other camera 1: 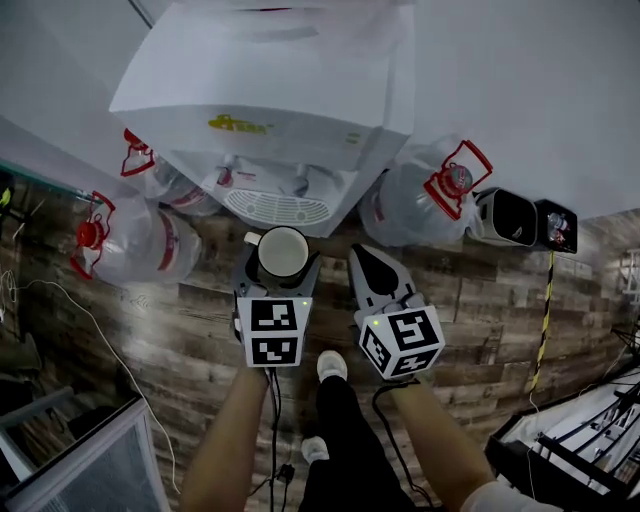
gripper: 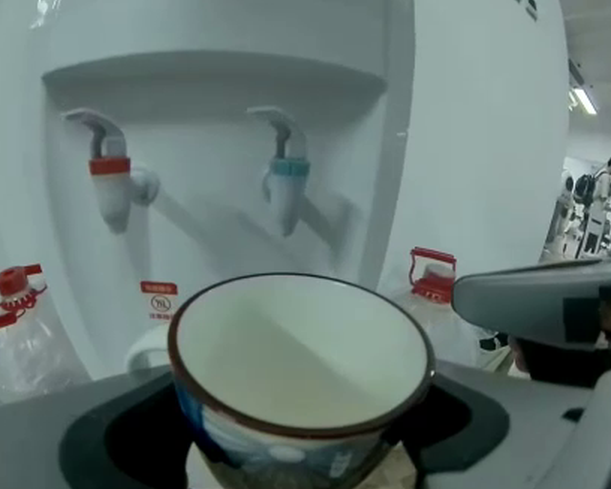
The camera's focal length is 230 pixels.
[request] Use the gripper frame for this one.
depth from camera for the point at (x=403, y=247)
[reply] 54 centimetres
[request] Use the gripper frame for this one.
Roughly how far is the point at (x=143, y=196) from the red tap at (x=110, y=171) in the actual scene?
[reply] 5 centimetres
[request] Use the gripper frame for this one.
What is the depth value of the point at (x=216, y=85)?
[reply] 12 centimetres
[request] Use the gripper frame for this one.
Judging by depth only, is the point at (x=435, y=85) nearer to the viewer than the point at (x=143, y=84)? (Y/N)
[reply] N
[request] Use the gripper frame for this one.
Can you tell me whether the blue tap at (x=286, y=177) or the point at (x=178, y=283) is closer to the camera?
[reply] the blue tap at (x=286, y=177)
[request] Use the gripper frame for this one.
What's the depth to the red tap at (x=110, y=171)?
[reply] 10 centimetres
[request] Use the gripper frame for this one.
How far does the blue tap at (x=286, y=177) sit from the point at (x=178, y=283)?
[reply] 14 centimetres
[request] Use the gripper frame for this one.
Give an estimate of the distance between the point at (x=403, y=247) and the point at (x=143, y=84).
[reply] 57 centimetres
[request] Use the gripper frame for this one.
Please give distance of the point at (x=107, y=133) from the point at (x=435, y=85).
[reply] 61 centimetres
